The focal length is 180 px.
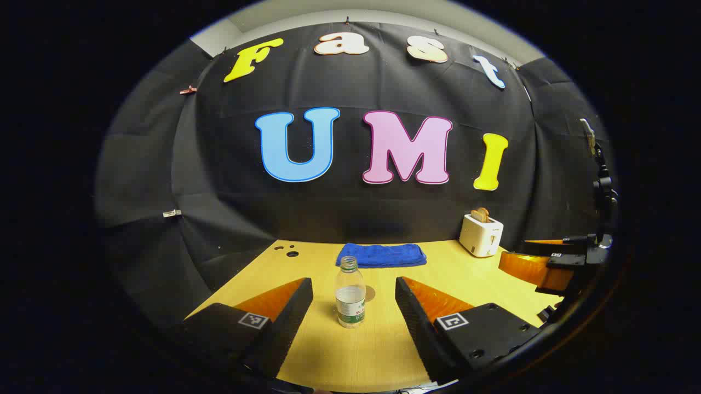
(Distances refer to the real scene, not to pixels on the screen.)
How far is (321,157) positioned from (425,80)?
581 mm

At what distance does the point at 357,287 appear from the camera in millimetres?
285

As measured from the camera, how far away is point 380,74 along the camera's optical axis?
52.2 centimetres

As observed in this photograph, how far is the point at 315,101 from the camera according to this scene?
22.34 inches

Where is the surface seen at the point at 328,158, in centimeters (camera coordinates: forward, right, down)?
(62.1, -7.7, -17.2)

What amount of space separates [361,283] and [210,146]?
89.1 centimetres

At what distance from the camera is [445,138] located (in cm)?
58.6

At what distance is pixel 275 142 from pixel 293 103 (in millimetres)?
194

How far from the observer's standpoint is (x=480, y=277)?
0.43 metres

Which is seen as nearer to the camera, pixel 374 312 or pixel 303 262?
pixel 374 312

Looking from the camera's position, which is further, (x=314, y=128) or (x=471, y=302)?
(x=314, y=128)

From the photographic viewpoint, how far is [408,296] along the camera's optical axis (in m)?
0.11

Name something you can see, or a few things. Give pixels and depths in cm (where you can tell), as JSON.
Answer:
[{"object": "toaster", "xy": [481, 234], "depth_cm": 54.9}, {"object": "uncapped water bottle", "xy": [350, 296]}, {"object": "blue towel", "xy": [381, 255], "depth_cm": 64.0}]

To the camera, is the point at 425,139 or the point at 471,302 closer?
the point at 471,302

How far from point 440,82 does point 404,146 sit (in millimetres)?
408

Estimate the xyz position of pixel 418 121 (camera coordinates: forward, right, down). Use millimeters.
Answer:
(576, 262, -341)

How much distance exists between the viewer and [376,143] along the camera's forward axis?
60.2 cm

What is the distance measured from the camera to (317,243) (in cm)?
78.6
